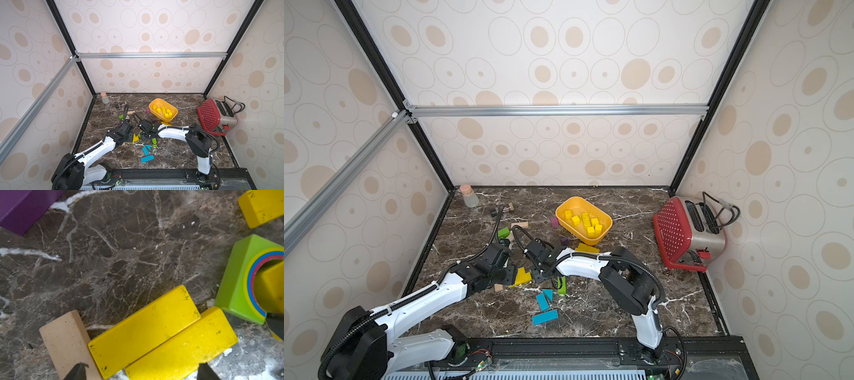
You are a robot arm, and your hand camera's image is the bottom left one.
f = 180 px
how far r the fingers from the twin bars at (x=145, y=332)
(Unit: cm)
About 4.9 cm.
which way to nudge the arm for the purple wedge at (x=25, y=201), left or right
Left.
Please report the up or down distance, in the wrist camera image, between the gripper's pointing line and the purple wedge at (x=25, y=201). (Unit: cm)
7.0 cm up.
